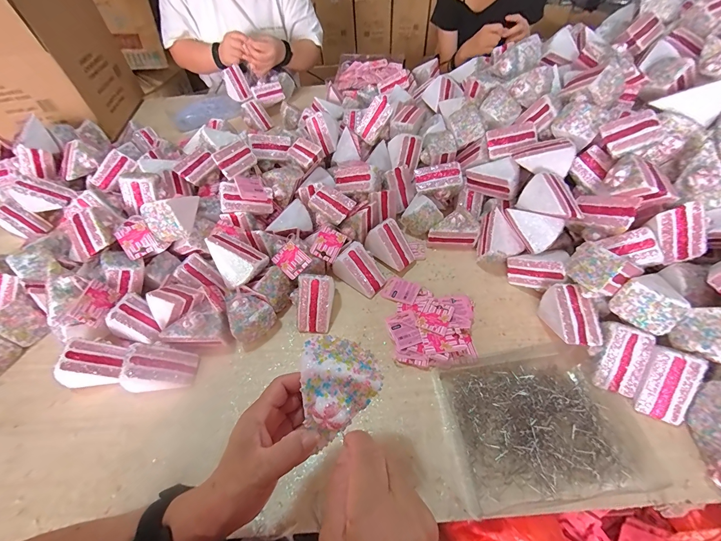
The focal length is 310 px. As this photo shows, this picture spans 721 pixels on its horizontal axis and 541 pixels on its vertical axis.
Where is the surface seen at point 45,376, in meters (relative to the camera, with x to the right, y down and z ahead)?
(-0.500, 0.168, 0.494)

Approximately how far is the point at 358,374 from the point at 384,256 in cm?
34.1

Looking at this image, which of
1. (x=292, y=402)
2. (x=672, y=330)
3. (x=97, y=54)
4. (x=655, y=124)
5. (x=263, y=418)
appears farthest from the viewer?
(x=97, y=54)

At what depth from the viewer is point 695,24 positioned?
23.70 inches

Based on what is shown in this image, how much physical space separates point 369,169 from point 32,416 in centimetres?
65.8

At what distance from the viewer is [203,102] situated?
3.406 feet

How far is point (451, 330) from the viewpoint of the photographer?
18.86 inches

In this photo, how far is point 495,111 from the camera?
619mm

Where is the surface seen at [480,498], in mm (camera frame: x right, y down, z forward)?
(141, 268, 365)

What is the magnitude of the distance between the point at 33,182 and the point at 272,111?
2.070 ft

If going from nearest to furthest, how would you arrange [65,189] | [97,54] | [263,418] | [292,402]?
1. [263,418]
2. [292,402]
3. [65,189]
4. [97,54]

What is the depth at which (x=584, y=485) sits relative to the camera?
0.369 metres

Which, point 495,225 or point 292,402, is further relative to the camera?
point 495,225

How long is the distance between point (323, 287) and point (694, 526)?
60.7 cm

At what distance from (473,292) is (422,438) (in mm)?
257

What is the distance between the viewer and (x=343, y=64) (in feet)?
3.757

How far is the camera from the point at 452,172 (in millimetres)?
621

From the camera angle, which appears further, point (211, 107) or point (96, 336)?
point (211, 107)

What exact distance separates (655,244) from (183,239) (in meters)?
0.724

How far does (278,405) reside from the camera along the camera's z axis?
283 mm

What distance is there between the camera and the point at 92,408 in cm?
46.4

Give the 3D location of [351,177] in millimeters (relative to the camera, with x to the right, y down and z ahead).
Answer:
(-17, -184, 617)

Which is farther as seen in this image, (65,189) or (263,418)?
(65,189)
